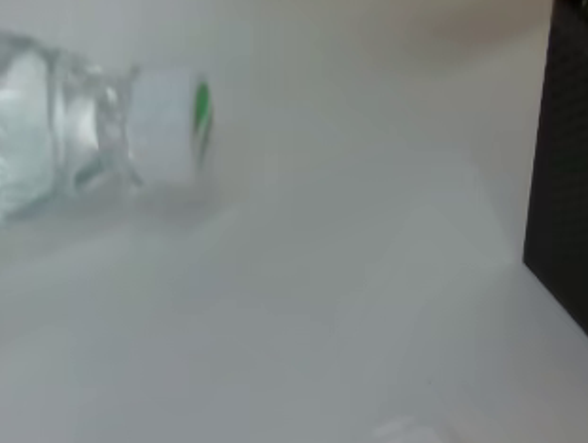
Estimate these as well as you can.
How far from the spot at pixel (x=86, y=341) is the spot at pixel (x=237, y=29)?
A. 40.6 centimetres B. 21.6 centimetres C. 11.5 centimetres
C.
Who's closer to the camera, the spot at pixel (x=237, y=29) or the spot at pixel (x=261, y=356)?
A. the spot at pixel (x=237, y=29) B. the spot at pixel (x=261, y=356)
B.
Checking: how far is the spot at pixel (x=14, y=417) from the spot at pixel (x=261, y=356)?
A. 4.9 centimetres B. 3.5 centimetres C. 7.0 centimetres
C.
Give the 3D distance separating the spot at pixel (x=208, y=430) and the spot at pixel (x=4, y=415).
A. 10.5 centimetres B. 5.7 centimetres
B.
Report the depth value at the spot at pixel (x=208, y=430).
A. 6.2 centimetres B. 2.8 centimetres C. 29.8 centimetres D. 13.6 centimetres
C.
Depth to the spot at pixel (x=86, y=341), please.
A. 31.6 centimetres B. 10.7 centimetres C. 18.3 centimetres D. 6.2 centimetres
A.
